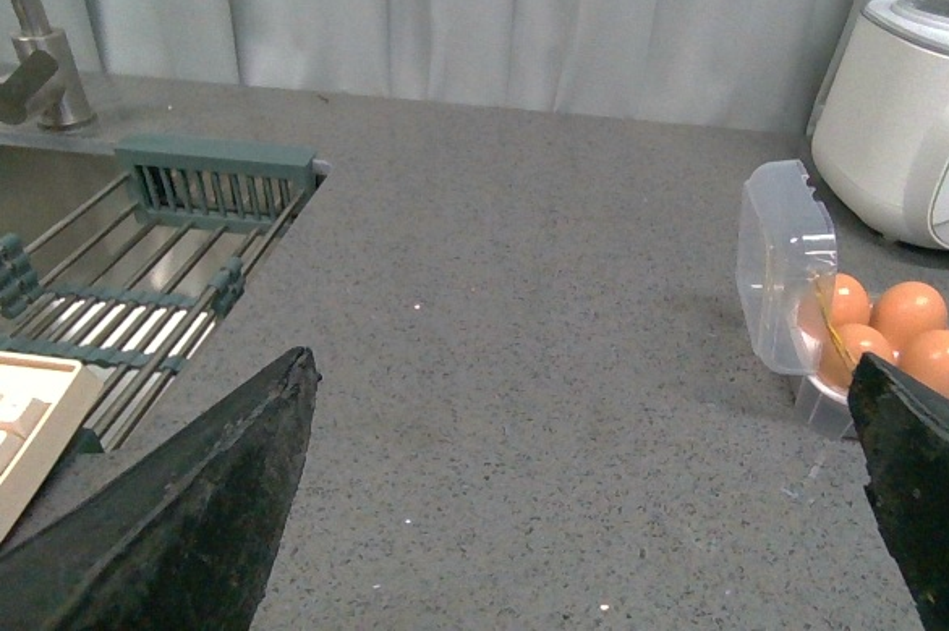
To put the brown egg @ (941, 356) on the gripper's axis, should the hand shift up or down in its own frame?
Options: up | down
down
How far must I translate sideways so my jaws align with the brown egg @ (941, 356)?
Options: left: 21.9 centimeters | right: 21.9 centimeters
right: 21.9 centimeters
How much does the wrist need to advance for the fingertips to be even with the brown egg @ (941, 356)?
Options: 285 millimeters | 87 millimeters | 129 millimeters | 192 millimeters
192 millimeters
